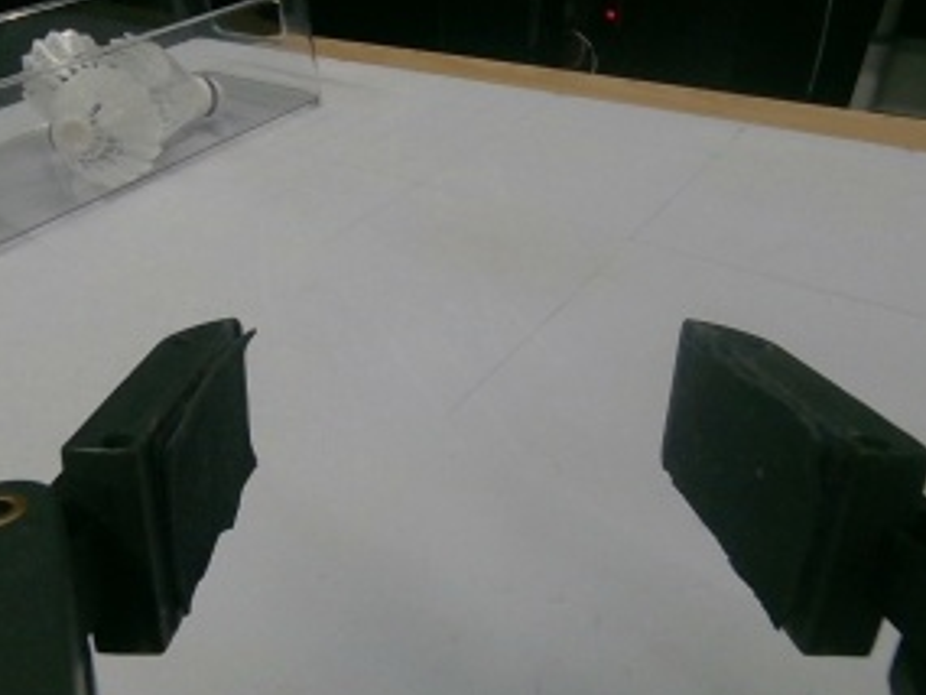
Width across the white shuttlecock at <102, 115>, please.
=> 59 mm
